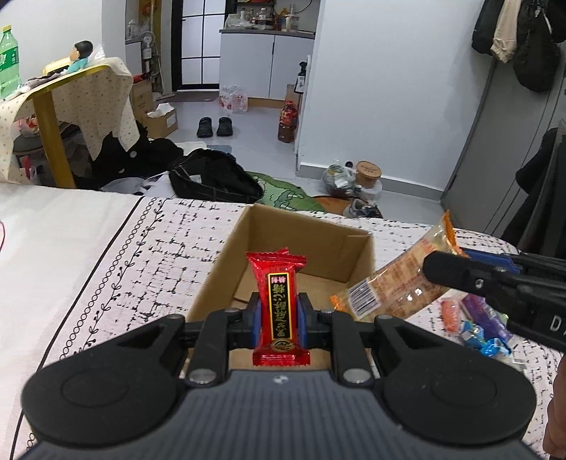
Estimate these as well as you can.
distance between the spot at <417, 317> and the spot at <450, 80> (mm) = 1267
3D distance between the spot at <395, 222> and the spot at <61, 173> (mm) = 1013
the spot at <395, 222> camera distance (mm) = 456
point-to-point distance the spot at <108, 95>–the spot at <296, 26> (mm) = 1891
